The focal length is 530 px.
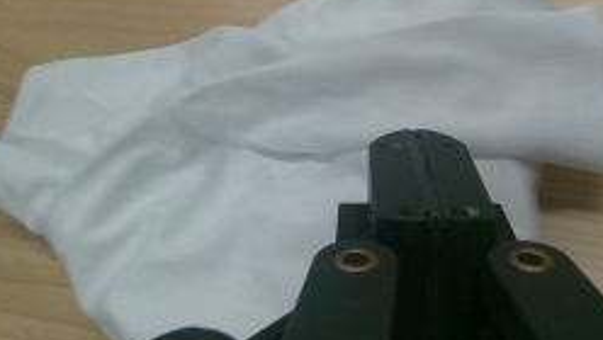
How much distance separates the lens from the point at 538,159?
143mm

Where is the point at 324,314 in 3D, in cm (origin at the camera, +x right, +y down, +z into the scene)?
(0.3, 1.7, 6.2)

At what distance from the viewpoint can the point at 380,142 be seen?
0.115 meters

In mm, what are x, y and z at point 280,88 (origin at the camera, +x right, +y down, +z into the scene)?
(-6, -26, 171)

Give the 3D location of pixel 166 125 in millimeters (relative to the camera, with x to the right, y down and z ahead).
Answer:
(-45, -16, 186)

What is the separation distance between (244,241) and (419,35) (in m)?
0.082

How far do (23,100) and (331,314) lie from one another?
227 mm

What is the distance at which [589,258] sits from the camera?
0.475 ft

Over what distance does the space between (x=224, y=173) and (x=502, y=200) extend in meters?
0.090

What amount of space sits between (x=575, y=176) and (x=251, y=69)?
0.361ft

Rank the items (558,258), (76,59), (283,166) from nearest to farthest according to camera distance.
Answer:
(558,258), (283,166), (76,59)

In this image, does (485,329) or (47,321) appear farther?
(47,321)

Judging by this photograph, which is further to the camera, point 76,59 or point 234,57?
point 76,59

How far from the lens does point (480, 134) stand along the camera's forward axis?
144mm

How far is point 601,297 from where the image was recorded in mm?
60

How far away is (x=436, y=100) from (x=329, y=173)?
40 millimetres

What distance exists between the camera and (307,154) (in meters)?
0.170

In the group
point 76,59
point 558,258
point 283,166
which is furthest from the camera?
point 76,59

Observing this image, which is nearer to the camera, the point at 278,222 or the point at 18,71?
the point at 278,222

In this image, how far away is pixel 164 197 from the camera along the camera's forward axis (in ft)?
0.599

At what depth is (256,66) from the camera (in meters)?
0.185

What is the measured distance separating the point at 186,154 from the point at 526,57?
115mm

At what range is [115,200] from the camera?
7.32 inches
